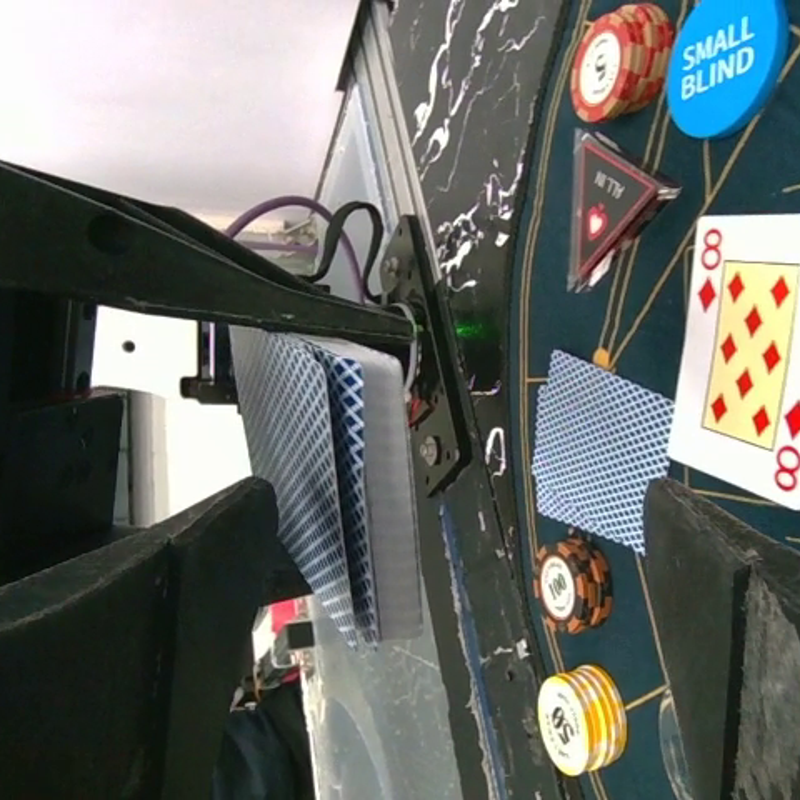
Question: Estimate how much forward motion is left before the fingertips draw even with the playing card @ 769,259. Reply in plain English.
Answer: Measured along the approach axis, the fingertips are short of the playing card @ 769,259 by 9.8 cm.

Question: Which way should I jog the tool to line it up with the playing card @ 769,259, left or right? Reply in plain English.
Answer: The lateral correction needed for the playing card @ 769,259 is to the right.

